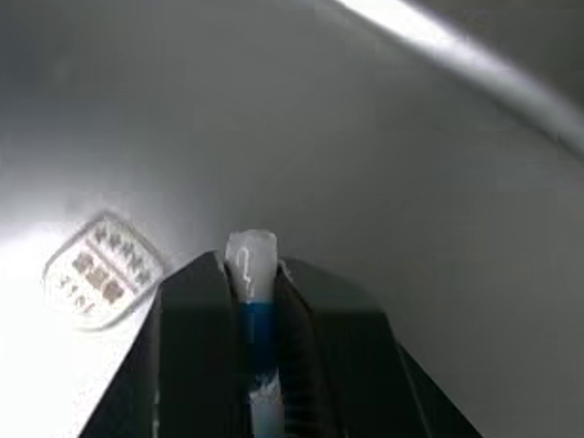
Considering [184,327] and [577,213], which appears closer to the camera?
[184,327]

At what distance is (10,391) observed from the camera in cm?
12.8

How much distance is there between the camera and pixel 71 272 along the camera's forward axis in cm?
14.0

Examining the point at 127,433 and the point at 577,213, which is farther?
the point at 577,213

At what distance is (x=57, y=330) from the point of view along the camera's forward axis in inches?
5.27

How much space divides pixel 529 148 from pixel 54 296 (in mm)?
101

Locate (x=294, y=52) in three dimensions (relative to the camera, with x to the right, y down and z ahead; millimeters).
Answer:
(0, -38, 169)

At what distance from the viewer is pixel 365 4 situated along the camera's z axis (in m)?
0.175

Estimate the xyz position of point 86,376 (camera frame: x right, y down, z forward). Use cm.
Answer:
(-3.7, 2.8, 13.0)

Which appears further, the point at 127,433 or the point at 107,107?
the point at 107,107

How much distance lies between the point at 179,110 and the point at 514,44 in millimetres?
72

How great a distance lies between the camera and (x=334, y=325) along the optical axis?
78 millimetres

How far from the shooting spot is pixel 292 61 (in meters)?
0.168

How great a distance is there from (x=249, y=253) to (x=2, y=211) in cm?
6.8

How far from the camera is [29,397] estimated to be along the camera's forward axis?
0.127 meters

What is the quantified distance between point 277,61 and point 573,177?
66mm

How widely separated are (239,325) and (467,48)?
11.1cm

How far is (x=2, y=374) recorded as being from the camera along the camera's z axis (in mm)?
129

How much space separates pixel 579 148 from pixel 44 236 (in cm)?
11.0

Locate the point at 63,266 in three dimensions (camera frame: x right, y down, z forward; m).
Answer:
(-0.044, 0.009, 0.140)

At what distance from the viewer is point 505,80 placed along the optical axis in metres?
0.164
